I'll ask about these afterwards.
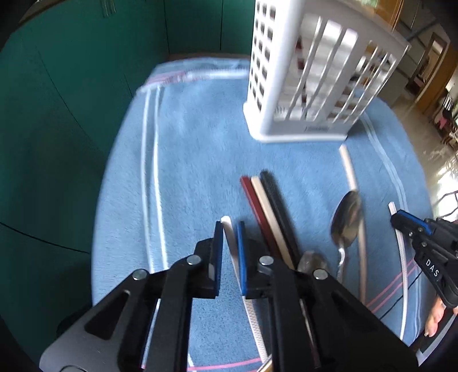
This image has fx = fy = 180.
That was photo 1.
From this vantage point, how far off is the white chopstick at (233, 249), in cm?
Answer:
Close to 13.4cm.
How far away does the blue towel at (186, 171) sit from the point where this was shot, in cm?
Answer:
Close to 16.4cm.
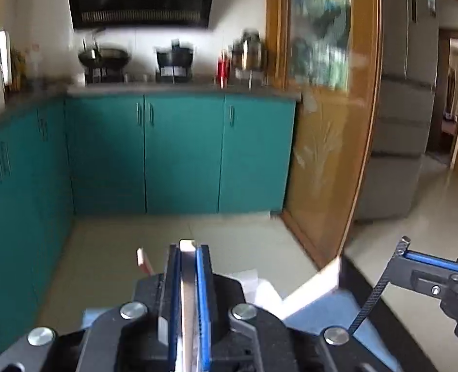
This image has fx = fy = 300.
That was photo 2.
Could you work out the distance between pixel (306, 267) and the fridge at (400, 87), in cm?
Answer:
124.0cm or so.
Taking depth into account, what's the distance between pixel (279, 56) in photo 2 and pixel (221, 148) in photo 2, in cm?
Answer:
About 81.2cm.
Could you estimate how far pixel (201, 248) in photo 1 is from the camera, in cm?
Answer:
Pixel (201, 248) in photo 1 sits about 9.2cm away.
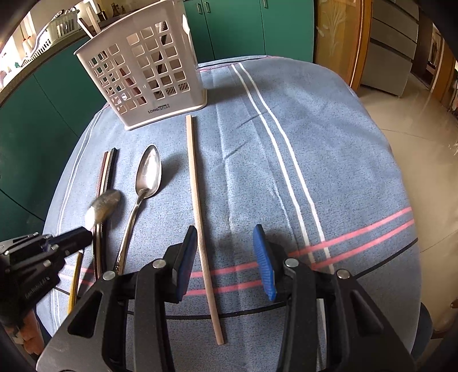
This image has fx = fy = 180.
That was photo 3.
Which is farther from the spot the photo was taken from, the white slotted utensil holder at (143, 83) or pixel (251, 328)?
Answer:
The farther one is the white slotted utensil holder at (143, 83).
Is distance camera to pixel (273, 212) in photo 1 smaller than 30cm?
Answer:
yep
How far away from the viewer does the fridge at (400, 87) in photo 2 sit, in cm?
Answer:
I'd say 159.2cm.
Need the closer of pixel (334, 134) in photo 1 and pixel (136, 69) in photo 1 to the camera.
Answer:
Going with pixel (334, 134) in photo 1.
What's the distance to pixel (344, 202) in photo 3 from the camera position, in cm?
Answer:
Roughly 13.1cm from the viewpoint.
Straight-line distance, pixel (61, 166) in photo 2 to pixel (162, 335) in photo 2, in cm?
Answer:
Straight line: 149.4cm.
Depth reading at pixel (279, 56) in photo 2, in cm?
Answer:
Its depth is about 187.7cm.
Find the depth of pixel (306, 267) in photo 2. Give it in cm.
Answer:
It's about 147.8cm away.
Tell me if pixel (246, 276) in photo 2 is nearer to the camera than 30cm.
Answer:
nope
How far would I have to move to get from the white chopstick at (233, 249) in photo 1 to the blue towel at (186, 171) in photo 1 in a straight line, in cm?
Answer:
Close to 8.3cm.
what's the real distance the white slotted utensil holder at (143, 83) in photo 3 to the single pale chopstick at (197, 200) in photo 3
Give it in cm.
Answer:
That's roughly 16.4cm.
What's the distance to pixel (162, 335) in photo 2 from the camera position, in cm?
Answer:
That's 7.4cm.
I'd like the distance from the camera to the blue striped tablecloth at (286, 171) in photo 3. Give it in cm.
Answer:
About 15.7cm from the camera.
